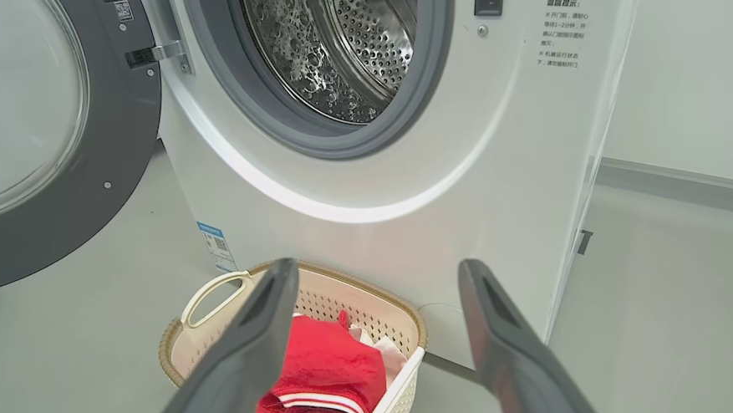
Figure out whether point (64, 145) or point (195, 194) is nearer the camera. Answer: point (64, 145)
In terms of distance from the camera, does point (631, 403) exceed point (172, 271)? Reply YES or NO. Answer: NO
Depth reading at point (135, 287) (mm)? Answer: 821 mm
